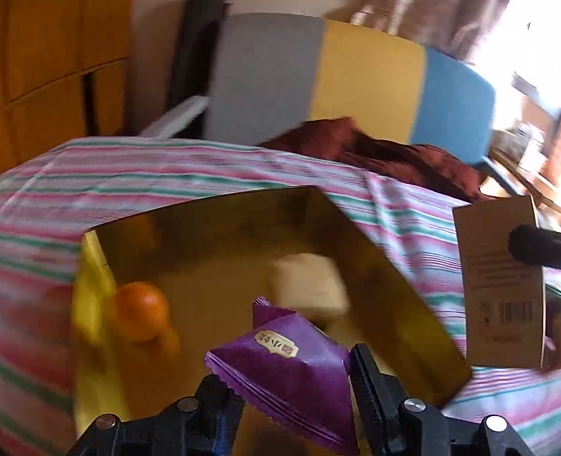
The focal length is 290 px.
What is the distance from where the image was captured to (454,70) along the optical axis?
856mm

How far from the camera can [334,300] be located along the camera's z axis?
0.23 m

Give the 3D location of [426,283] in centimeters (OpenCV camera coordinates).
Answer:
(18.1, 6.4, 31.5)

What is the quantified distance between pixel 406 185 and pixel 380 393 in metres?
0.51

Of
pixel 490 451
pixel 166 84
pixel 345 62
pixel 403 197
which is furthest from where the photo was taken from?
pixel 166 84

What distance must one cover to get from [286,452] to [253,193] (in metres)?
0.26

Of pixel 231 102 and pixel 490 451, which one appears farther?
pixel 231 102

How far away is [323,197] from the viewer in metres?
0.34

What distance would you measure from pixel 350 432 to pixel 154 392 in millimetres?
176

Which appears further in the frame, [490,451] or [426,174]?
[426,174]

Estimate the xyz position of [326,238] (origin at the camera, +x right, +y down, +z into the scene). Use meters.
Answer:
(0.055, 0.012, 0.342)

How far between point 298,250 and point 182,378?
0.625ft

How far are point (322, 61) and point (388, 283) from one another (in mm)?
907

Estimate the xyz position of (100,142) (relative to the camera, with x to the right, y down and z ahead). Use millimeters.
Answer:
(-420, -216, 553)

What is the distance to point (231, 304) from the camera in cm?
25.8

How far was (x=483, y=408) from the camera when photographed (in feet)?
0.59

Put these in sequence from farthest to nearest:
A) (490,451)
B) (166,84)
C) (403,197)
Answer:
(166,84) > (403,197) > (490,451)

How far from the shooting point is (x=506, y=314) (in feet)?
0.36

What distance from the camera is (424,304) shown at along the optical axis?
217 millimetres

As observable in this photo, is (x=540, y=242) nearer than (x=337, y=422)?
No

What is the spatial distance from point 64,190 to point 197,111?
1.980ft

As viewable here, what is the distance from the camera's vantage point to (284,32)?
2.818ft

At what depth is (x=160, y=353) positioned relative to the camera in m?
0.21
